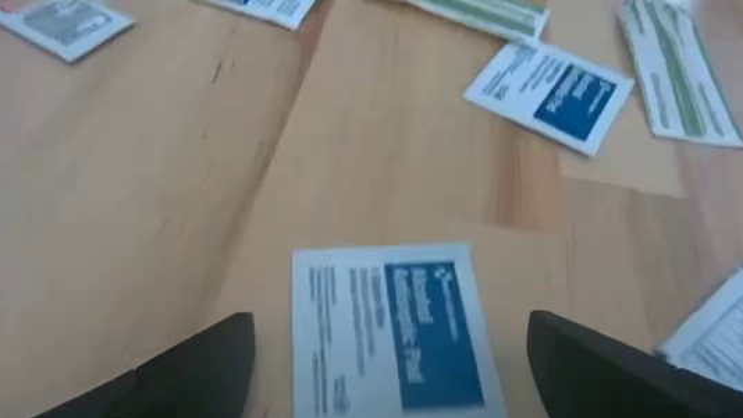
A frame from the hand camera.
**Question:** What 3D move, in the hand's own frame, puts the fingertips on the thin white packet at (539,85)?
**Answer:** right by 0.061 metres; up by 0.056 metres; forward by 0.085 metres

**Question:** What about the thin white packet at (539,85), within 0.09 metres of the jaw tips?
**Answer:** no

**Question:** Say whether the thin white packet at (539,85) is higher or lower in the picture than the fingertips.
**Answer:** higher

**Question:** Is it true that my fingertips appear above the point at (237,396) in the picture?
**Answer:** yes

